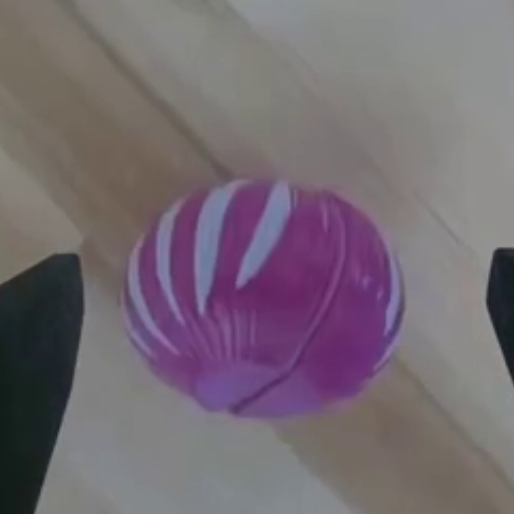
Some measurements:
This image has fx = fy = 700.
**Question:** How wide does the pink fruit measure?
[A] 5 cm [B] 9 cm
**Answer:** [A]

**Question:** depth from camera for the pink fruit
[A] 55 cm [B] 20 cm [C] 12 cm [D] 33 cm
**Answer:** [C]

